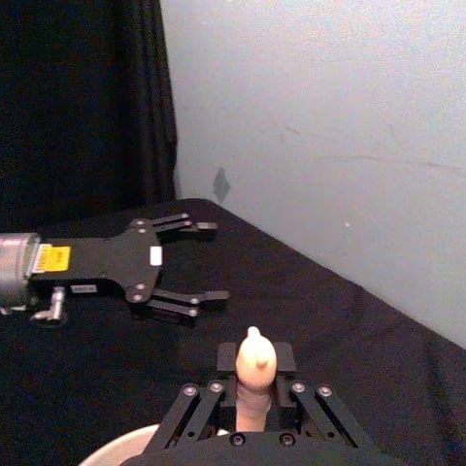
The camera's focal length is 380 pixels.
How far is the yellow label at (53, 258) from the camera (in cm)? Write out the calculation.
Physical span ≈ 2.4 cm
Edge pixels: (37, 258), (69, 258)
Span in the image = 69 - 37 = 32 px
Depth = focal length · physical span / span in the image = 380 · 2.4 / 32 = 28.5 cm
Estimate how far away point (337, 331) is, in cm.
42.4
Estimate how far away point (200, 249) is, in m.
0.62
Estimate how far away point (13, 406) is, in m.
0.34
